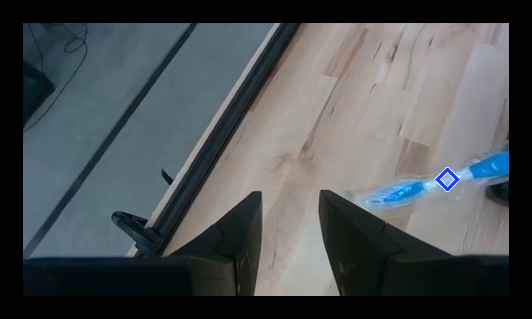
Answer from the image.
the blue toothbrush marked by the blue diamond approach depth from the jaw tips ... 3.7 centimeters
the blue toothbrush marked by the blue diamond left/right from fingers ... 9.0 centimeters to the right
